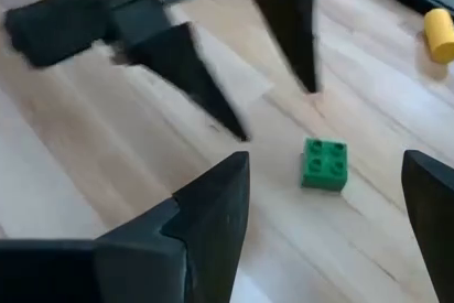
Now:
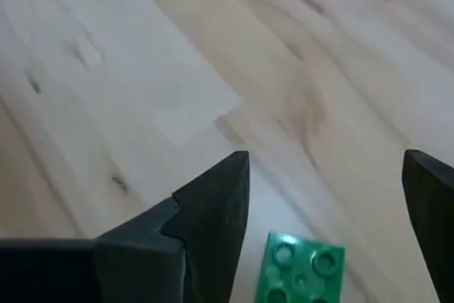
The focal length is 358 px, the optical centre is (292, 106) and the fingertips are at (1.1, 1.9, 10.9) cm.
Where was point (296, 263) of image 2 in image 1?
[323, 149]
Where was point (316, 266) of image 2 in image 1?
[333, 149]
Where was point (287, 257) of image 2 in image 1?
[318, 147]
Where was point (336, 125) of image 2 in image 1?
[332, 96]
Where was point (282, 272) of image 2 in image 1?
[317, 153]
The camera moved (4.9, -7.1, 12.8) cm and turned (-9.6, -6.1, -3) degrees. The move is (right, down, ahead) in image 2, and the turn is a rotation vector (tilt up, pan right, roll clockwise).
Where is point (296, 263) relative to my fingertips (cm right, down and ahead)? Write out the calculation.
Match in image 1: (323, 149)
Lens distortion: small
Corrected for the turn = (323, 149) rotated by (9.6, 6.1, 3) degrees = (361, 92)
Parallax in y = 92 - 263 = -171 px
Pixels from centre = 92 - 106 = -14 px
Depth = (focal length * move down - pixels from centre * move ahead) / parallax = (358 * (-7.1) - (-14) * 12.8) / (-171) = (-2541.8 - (-179.2)) / (-171) = -2362.6 / (-171) = 13.8 cm
Right of the camera = (x - centre x) * depth / focal length = (296 - 292) * 13.8 / 358 = 0.2 cm
Down from the camera = (y - centre y) * depth / focal length = (263 - 106) * 13.8 / 358 = 6.1 cm
Offset = (right, down, depth) - fingertips = (0.2, 6.1, 13.8) - (1.1, 1.9, 10.9) = (-0.9, 4.2, 2.9) cm
Between the fingers? no
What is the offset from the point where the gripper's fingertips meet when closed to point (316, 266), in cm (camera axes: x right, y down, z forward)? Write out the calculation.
Match in image 1: (333, 149)
Lens distortion: small
Corrected for the turn = (333, 149) rotated by (9.6, 6.1, 3) degrees = (371, 92)
Parallax in y = 92 - 266 = -174 px
Pixels from centre = 92 - 106 = -14 px
Depth = (focal length * move down - pixels from centre * move ahead) / parallax = (358 * (-7.1) - (-14) * 12.8) / (-174) = (-2541.8 - (-179.2)) / (-174) = -2362.6 / (-174) = 13.6 cm
Right of the camera = (x - centre x) * depth / focal length = (316 - 292) * 13.6 / 358 = 0.9 cm
Down from the camera = (y - centre y) * depth / focal length = (266 - 106) * 13.6 / 358 = 6.1 cm
Offset = (right, down, depth) - fingertips = (0.9, 6.1, 13.6) - (1.1, 1.9, 10.9) = (-0.2, 4.2, 2.7) cm
Between the fingers? no
